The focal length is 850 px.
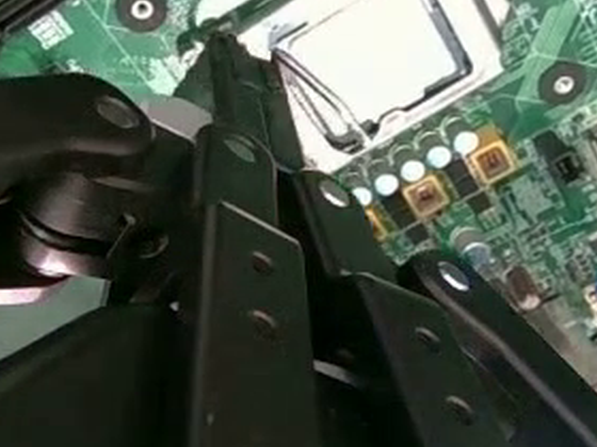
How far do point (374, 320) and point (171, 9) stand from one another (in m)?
0.117

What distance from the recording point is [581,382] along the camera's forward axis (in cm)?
11.7

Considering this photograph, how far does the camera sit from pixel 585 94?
0.224 m

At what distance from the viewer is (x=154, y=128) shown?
12.3 cm

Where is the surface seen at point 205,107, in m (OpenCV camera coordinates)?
(-0.016, -0.019, 0.140)

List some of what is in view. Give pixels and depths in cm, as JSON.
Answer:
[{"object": "cpu", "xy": [380, 45], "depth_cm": 19.9}]

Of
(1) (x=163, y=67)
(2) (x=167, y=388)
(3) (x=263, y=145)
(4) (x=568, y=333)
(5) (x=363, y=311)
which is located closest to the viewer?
(2) (x=167, y=388)

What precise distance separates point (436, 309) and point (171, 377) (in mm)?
41

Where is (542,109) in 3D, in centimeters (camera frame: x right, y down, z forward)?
(6.1, -3.0, 22.5)

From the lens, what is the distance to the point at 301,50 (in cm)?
19.7

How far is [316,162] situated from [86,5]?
0.227 feet

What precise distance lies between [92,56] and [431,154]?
8.8cm

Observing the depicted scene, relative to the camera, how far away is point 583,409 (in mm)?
111

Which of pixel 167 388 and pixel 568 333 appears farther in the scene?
pixel 568 333

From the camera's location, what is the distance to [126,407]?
0.076 m

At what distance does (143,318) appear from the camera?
8.6 centimetres

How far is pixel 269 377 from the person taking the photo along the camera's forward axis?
80mm

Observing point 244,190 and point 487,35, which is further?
point 487,35
